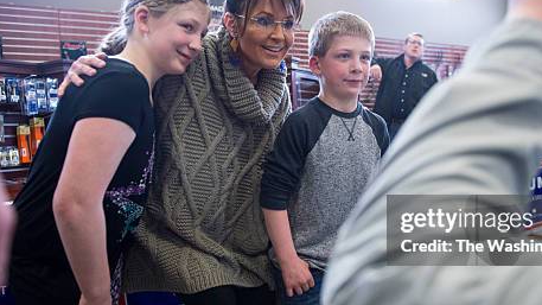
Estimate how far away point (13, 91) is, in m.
4.352
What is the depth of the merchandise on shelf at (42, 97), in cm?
447.7
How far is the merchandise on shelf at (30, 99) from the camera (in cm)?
442.2
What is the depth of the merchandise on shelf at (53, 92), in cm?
451.2
